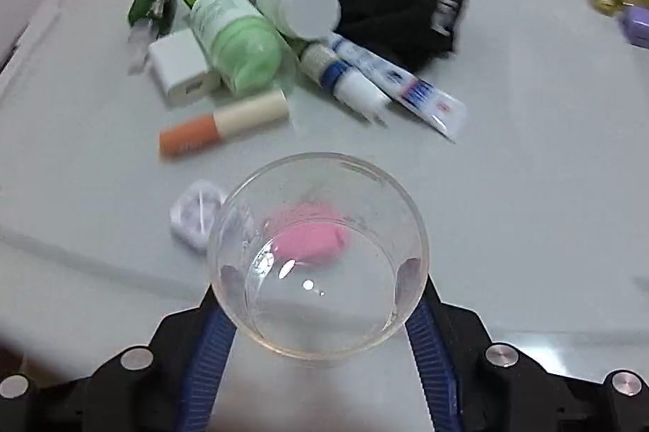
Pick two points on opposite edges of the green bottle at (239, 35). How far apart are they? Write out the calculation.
Real span ≈ 4.7 cm
Endpoints: (207, 61), (264, 16)
Apparent span = √((264 - 207)² + (61 - 16)²) = 73 px
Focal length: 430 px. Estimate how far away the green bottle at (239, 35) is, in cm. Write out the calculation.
Distance = focal length × real span / apparent span = 430 × 4.7 / 73 = 27.7 cm
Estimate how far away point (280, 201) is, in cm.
13.1
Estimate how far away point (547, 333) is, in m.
0.18
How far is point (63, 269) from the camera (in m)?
0.23
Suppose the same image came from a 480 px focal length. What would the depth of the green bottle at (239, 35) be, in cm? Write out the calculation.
Distance = focal length × real span / apparent span = 480 × 4.7 / 73 = 30.9 cm
